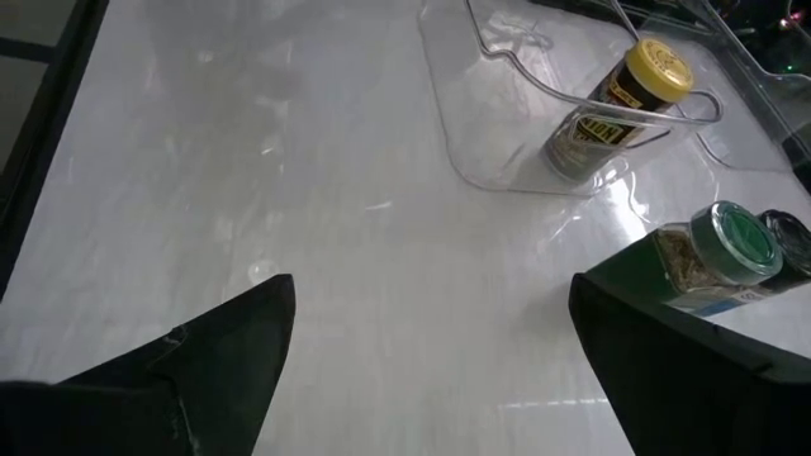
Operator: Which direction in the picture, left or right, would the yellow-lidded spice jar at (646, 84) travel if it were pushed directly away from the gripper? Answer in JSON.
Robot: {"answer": "right"}
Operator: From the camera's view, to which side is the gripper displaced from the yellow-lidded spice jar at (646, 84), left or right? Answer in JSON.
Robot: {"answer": "left"}
